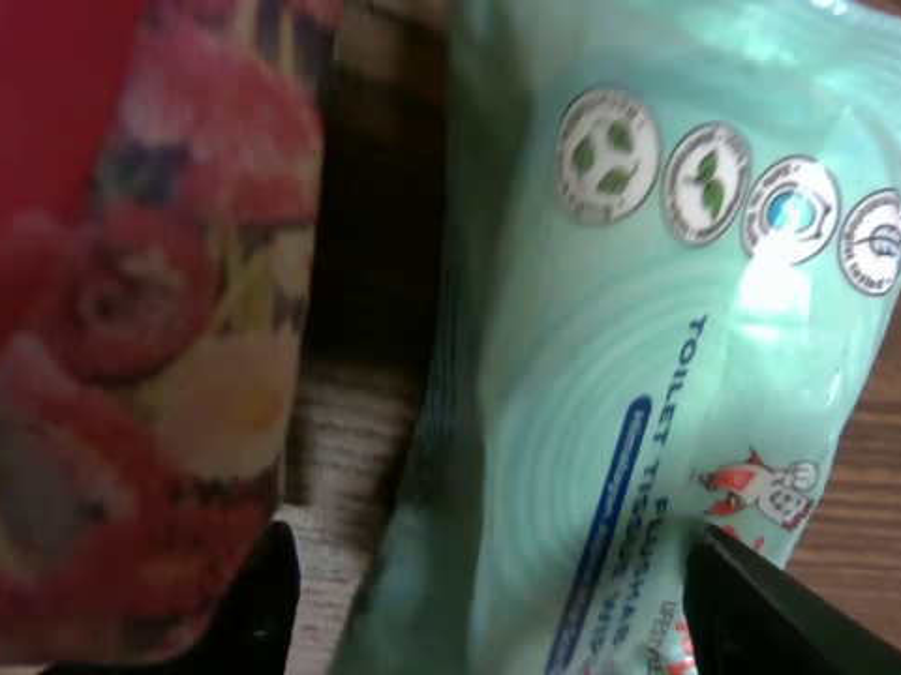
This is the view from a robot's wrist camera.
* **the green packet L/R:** right
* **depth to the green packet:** 3 inches
